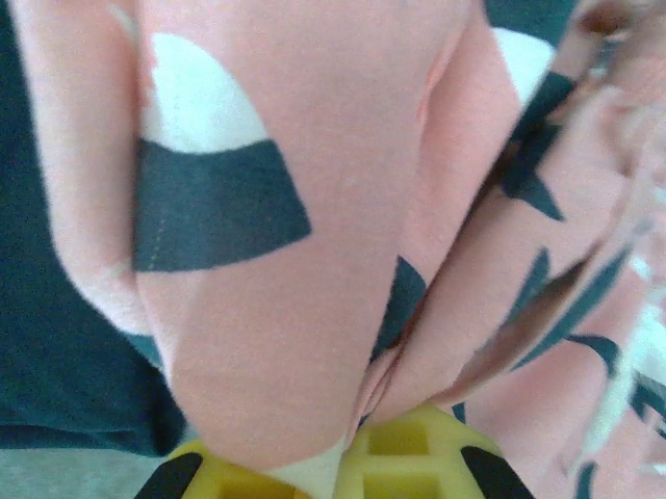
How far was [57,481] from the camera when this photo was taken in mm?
267

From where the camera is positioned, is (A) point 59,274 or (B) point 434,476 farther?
(A) point 59,274

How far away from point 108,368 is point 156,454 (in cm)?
6.0

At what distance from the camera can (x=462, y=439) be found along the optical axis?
0.213 ft

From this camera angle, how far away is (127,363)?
0.224 m

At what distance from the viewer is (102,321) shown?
22.3 cm

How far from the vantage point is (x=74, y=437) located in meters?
0.251

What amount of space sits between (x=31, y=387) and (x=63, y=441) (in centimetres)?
4.3

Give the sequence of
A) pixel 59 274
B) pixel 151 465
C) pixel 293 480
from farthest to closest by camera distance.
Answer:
pixel 151 465, pixel 59 274, pixel 293 480

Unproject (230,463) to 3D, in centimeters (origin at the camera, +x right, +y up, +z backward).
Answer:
(-1.4, -3.2, -6.0)

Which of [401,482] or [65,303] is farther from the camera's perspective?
[65,303]

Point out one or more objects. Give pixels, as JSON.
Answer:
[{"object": "pink cloth", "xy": [313, 208]}]

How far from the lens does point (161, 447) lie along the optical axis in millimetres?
240

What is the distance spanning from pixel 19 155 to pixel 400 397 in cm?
24.4

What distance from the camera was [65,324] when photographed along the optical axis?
0.741ft

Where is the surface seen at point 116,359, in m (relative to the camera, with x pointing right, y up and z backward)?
(-0.117, -0.060, -0.224)

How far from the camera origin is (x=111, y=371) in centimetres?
22.5

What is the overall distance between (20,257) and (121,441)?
120 millimetres
